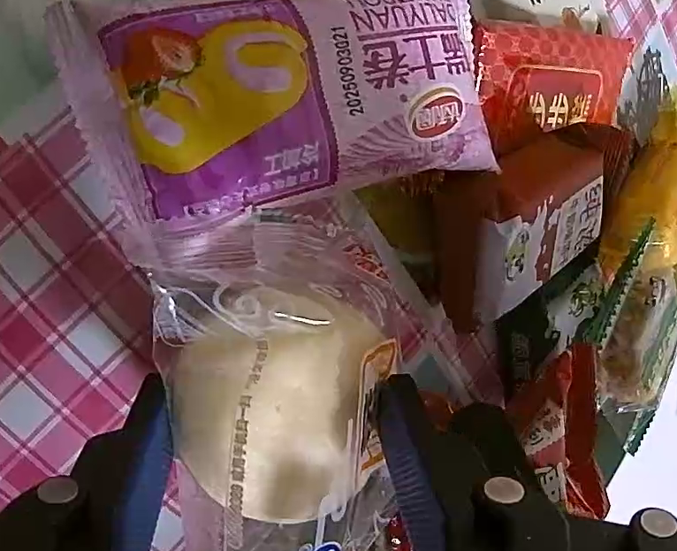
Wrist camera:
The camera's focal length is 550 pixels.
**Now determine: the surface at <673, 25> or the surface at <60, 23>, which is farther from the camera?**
the surface at <673, 25>

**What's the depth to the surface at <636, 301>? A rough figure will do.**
approx. 18 centimeters

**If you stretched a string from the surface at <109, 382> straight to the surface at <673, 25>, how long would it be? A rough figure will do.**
approx. 36 centimeters

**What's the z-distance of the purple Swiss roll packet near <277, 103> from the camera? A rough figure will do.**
approx. 10 centimeters

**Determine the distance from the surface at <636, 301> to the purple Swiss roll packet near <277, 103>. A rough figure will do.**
approx. 15 centimeters

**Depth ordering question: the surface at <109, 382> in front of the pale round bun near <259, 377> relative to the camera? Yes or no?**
no

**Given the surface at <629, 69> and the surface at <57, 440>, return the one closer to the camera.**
the surface at <57, 440>

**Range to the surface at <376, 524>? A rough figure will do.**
approx. 12 centimeters

